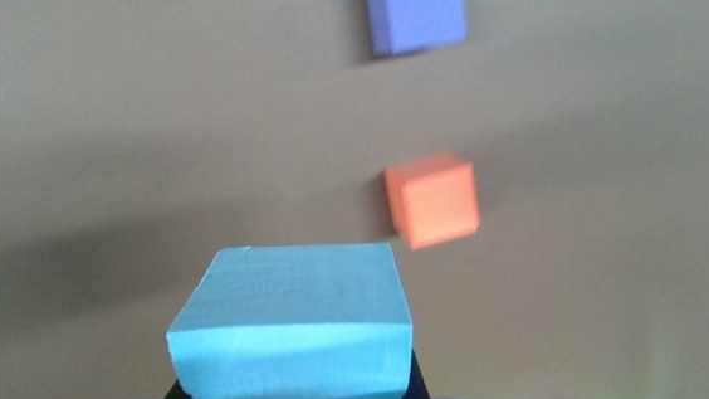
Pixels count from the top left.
For the blue block at (x=415, y=3) to reach the location of the orange block at (x=431, y=190), what distances along the camera's left/right, up/down and forward/back are needed? Measure in cm. Positive means left and down and forward.
[-2.1, +14.0, +4.8]
Is the orange block at (x=431, y=190) thinner than 4 centimetres in width? Yes or no?
No.
